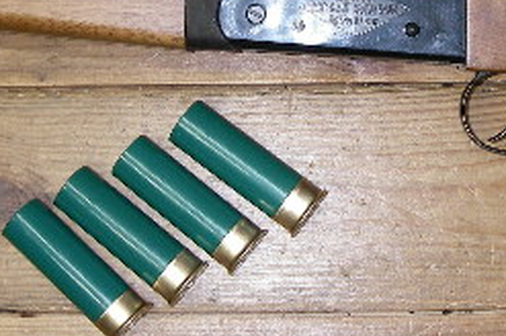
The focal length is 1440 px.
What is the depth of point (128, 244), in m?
0.57
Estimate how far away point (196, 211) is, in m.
0.58
